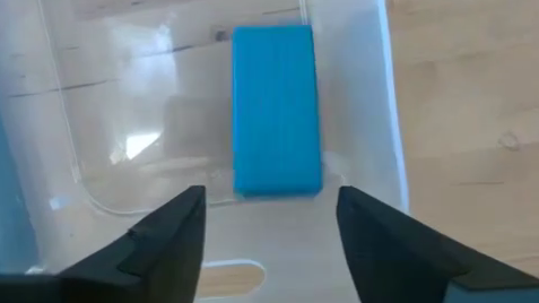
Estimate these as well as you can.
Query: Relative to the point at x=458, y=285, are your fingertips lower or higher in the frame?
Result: higher
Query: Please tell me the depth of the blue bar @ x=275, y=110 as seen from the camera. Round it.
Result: 5 in
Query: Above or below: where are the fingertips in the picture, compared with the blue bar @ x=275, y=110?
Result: below
